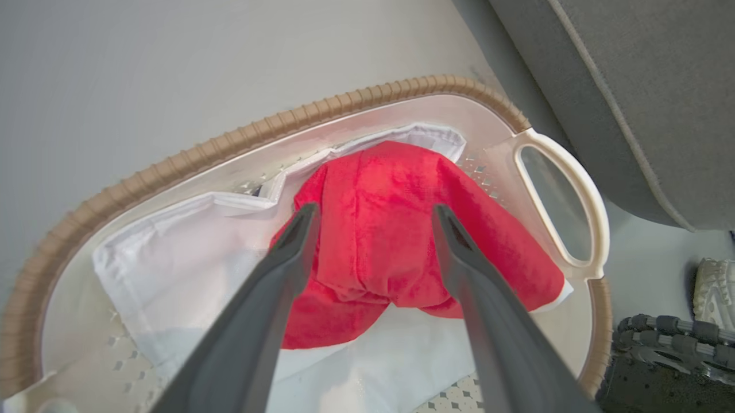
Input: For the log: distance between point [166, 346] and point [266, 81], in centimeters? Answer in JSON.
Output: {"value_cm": 25.2}
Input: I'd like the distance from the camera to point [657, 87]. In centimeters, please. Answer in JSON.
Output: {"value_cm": 26.0}
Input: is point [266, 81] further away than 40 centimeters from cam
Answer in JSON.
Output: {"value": false}
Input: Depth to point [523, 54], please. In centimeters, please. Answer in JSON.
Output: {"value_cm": 38.3}
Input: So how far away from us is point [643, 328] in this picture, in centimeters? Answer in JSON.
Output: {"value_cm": 33.3}
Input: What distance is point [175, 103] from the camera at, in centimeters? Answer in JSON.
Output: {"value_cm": 26.7}
